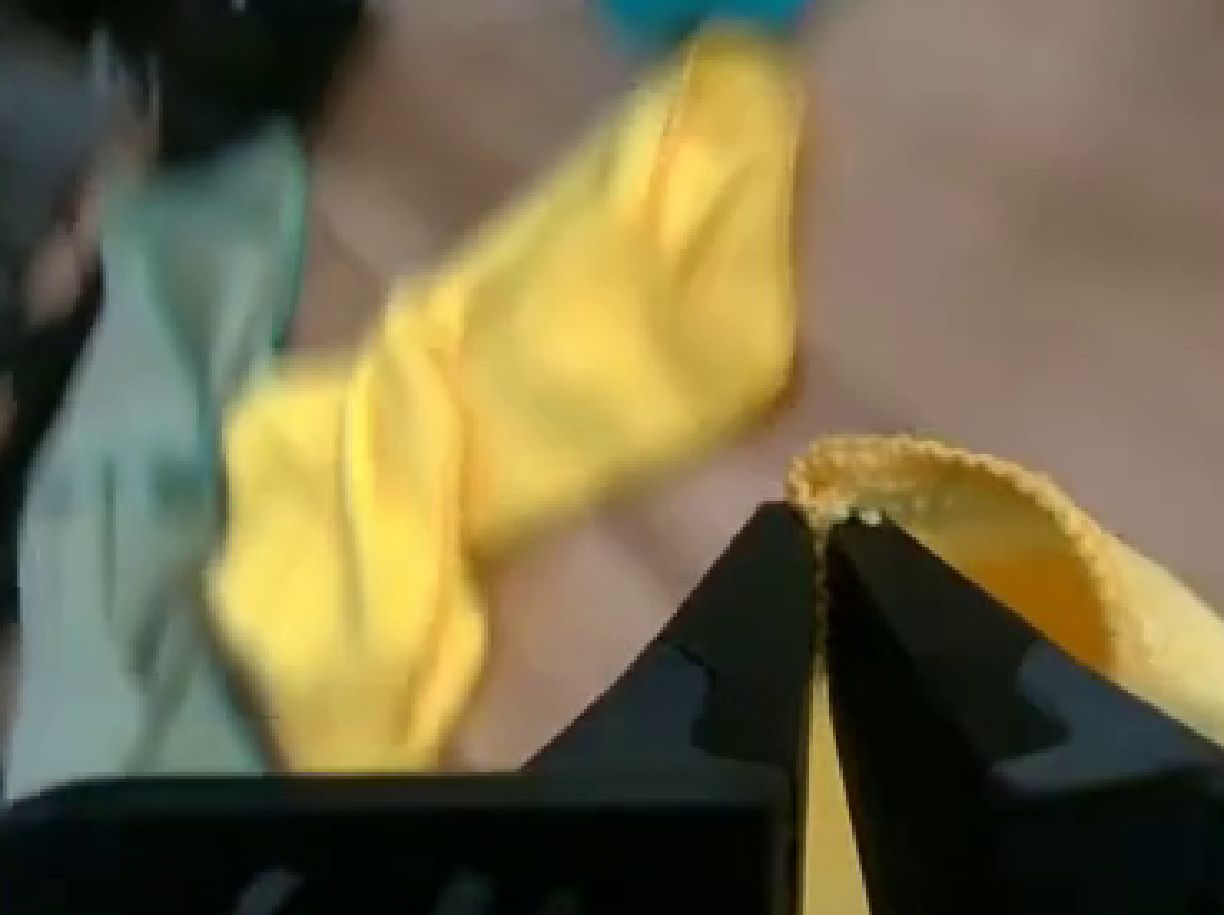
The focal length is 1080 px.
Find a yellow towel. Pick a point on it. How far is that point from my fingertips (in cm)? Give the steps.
Where the fingertips would meet: at (825, 548), depth ≈ 10.9 cm
Yellow towel: at (565, 363), depth ≈ 32.1 cm
Ahead = object depth - fingertip depth = 32.1 - 10.9 = 21.2 cm
Right of the fingertips ≈ -5.7 cm
Down from the fingertips ≈ -1.9 cm
Straight-line distance = √(ahead² + right² + down²) = √(21.2² + (-5.7)² + (-1.9)²) = 22.0 cm
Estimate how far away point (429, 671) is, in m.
0.341
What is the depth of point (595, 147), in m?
0.360
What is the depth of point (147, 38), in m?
0.435
